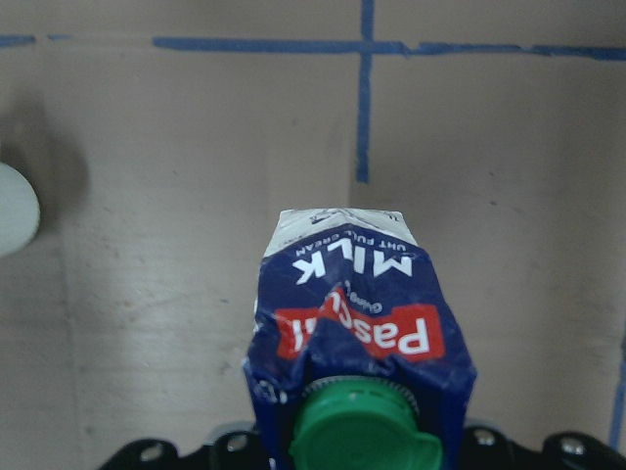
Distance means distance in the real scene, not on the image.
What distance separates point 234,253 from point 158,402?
0.153m

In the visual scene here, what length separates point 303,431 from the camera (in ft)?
0.352

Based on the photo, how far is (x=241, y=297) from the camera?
1.256 ft

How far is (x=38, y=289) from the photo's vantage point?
1.247 ft

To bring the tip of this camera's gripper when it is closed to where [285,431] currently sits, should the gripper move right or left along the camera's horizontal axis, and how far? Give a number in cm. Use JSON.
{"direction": "left", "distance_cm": 1.9}

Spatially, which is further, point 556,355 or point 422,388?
point 556,355

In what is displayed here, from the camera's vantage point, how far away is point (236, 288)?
0.381m

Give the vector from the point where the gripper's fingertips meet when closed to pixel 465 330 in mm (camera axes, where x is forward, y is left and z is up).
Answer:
(230, -117, -23)

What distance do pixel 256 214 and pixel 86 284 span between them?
0.509 ft

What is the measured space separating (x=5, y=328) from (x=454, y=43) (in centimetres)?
43.7

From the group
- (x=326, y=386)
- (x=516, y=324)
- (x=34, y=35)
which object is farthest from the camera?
(x=516, y=324)

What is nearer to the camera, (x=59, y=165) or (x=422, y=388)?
(x=422, y=388)

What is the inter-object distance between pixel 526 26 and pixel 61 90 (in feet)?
1.188

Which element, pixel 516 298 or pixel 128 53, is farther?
pixel 516 298

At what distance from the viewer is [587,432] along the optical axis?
0.407m

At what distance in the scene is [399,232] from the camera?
0.539 feet

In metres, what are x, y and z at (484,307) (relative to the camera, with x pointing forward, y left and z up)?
(0.386, -0.145, -0.061)

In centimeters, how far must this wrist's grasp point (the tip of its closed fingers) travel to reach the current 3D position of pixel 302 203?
22.6

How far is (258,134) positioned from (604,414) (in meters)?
0.390

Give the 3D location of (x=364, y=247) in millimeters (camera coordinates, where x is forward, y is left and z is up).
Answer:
(148, -16, -3)

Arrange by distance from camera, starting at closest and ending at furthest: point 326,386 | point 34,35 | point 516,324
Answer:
point 326,386 < point 34,35 < point 516,324

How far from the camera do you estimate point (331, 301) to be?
123 mm

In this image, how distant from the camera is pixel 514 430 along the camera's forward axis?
407 millimetres

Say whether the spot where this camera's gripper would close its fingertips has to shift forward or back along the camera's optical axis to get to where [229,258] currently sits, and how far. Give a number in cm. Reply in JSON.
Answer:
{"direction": "forward", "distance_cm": 21.6}

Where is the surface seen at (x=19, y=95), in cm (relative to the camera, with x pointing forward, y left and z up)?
(35.1, 23.0, 11.0)

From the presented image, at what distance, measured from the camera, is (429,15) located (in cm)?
34.4

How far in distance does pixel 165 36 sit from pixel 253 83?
7.4 centimetres
